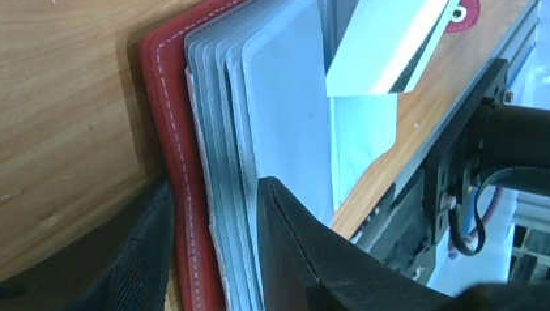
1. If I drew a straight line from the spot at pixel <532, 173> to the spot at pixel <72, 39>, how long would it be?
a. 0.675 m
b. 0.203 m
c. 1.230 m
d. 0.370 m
d
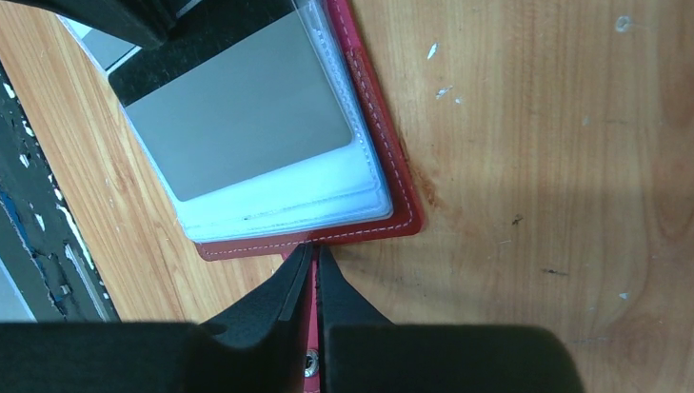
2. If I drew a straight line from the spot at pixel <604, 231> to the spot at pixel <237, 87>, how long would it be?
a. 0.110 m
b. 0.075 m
a
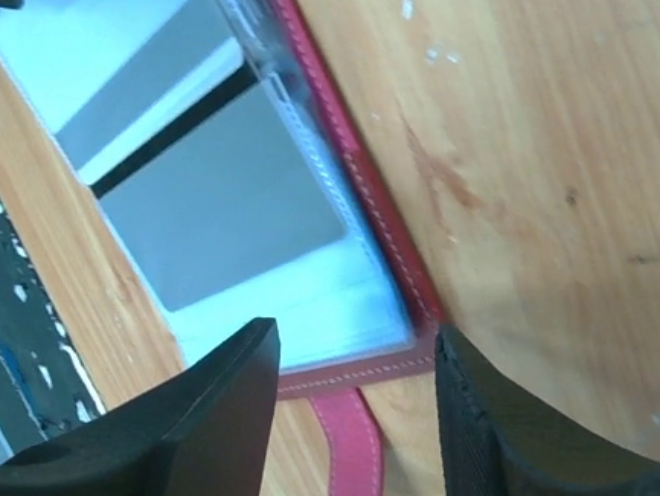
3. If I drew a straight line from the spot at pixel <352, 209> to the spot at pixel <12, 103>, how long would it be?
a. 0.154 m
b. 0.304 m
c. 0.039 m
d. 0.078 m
a
